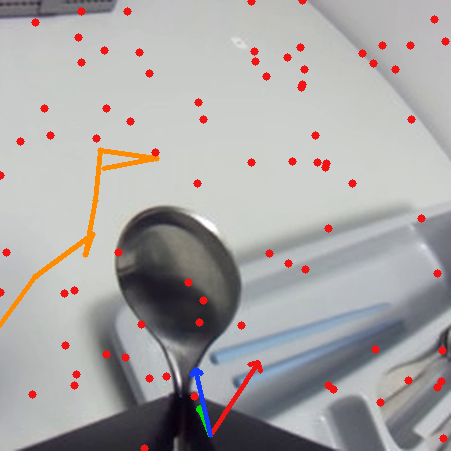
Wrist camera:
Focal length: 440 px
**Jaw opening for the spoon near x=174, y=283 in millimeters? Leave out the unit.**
27

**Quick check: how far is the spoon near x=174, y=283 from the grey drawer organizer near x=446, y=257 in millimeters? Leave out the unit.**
387

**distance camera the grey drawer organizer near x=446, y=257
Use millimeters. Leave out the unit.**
382

